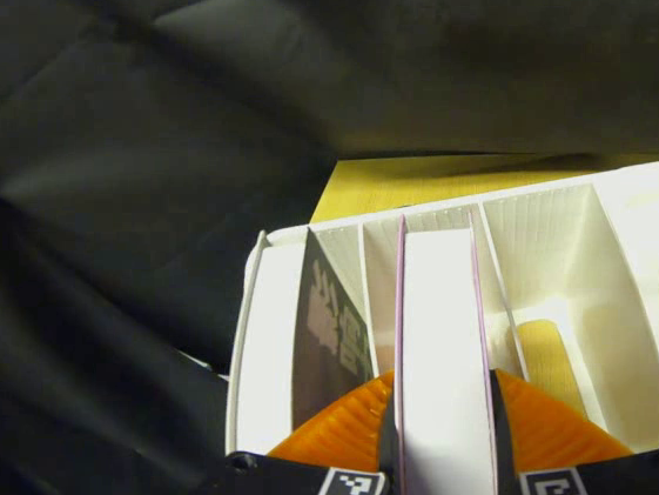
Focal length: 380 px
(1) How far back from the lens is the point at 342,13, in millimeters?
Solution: Around 261 mm.
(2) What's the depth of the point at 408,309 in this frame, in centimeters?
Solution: Around 13.4 cm.
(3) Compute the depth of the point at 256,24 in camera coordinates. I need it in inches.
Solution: Around 11.5 in.
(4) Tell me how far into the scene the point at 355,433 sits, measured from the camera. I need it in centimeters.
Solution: Around 10.3 cm.
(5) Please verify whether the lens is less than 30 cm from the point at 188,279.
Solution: No.
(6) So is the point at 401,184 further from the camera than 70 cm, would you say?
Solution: No.
